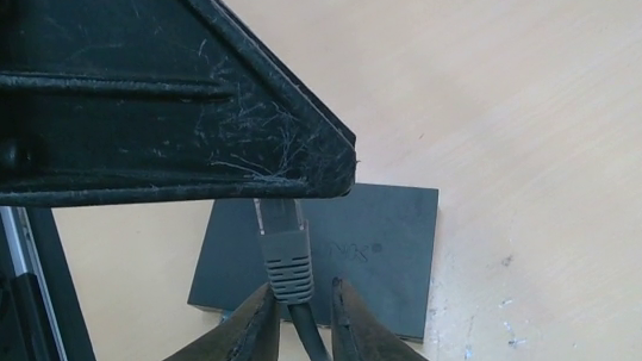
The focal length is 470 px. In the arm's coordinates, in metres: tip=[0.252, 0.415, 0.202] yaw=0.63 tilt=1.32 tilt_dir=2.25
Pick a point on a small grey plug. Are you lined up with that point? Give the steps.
Small grey plug: at (285, 246)
Spot straight below the gripper: (305, 291)
Error right in the image ≈ 0.002 m
Error up in the image ≈ 0.004 m
Image right, in the arm's axes = (cos(yaw), sin(yaw)) = (cos(0.63), sin(0.63)) = (0.808, 0.589)
Image up, in the arm's axes = (-sin(yaw), cos(yaw)) = (-0.589, 0.808)
Move = error right * image right + error up * image up = 0.002 * (0.808, 0.589) + 0.004 * (-0.589, 0.808) = (-0.001, 0.004) m
New position = tip + move = (0.252, 0.415) + (-0.001, 0.004) = (0.251, 0.419) m
Length of the move = sqrt((-0.001)^2 + 0.004^2) = 0.004 m
Lined up (within 0.02 m)? 0.004 < 0.02, so yes
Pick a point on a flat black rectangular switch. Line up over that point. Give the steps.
Flat black rectangular switch: at (373, 240)
Spot straight below the gripper: (305, 291)
Error right in the image ≈ 0.012 m
Error up in the image ≈ 0.079 m
Image right, in the arm's axes = (cos(yaw), sin(yaw)) = (cos(0.63), sin(0.63)) = (0.808, 0.589)
Image up, in the arm's axes = (-sin(yaw), cos(yaw)) = (-0.589, 0.808)
Move = error right * image right + error up * image up = 0.012 * (0.808, 0.589) + 0.079 * (-0.589, 0.808) = (-0.037, 0.071) m
New position = tip + move = (0.252, 0.415) + (-0.037, 0.071) = (0.215, 0.486) m
Length of the move = sqrt((-0.037)^2 + 0.071^2) = 0.080 m
Lined up before moving (within 0.02 m)? 0.080 >= 0.02, so no
